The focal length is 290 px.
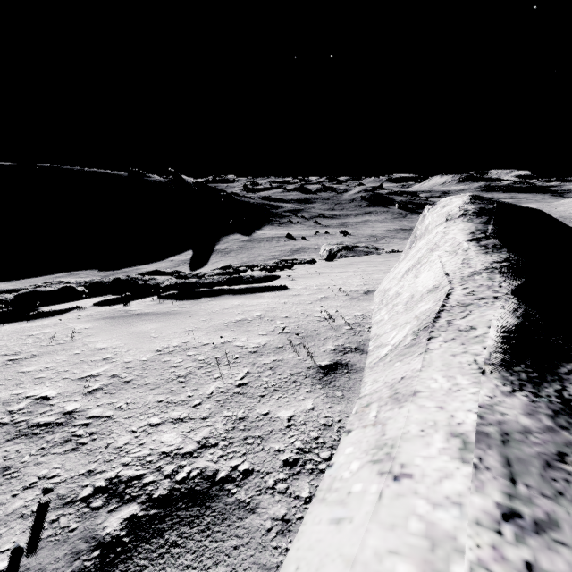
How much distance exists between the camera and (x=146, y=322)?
11.1 ft

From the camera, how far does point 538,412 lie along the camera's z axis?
1247 mm

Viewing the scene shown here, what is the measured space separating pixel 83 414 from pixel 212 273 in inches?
277

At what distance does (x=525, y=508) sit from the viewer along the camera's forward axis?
86 centimetres

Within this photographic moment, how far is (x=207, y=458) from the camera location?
1.32 meters

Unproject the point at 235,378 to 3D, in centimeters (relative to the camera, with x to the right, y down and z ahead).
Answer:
(-36, 65, 202)

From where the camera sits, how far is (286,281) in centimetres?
648

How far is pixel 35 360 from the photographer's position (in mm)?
2324

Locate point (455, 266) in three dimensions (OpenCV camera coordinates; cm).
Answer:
(172, -19, 290)

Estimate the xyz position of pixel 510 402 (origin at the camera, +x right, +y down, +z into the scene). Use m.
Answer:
(1.02, 0.53, 1.30)

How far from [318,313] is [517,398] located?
231 centimetres

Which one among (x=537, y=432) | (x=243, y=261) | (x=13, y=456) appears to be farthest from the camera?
(x=243, y=261)

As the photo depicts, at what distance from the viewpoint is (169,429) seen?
1.51 metres

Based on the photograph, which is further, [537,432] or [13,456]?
[13,456]

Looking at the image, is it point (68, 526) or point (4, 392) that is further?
point (4, 392)

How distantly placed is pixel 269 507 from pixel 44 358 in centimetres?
232

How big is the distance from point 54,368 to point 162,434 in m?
1.35

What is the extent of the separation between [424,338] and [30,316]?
215 inches

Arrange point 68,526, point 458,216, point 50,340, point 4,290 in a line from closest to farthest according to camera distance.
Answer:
point 68,526
point 50,340
point 458,216
point 4,290

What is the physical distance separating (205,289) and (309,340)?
145 inches

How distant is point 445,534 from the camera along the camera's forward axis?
2.66 ft

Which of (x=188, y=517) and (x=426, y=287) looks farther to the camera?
(x=426, y=287)

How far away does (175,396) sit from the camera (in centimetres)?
181
